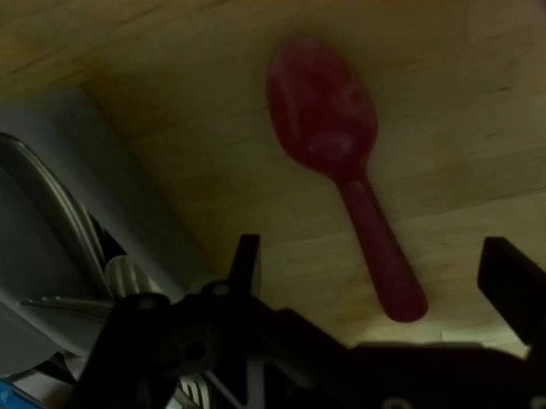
Tell me the distance from the viewpoint to point (54,165).
Answer: 110 mm
Find the slender pinkish-purple plastic spoon. Give the pixel, then the depth in mm.
Answer: (352,177), 156 mm
